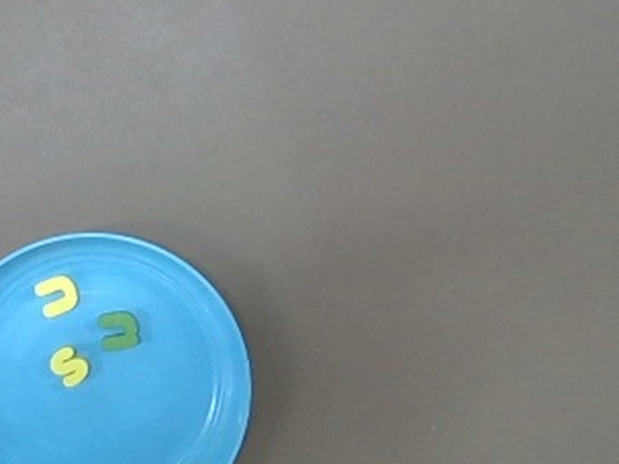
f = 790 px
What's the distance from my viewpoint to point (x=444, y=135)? It's roughly 21.2 in from the lens.
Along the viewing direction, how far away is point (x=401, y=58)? Depth: 20.8 in.
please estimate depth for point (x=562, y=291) 22.3 in or so.
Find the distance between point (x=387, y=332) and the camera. I'd estimate 21.3 in.
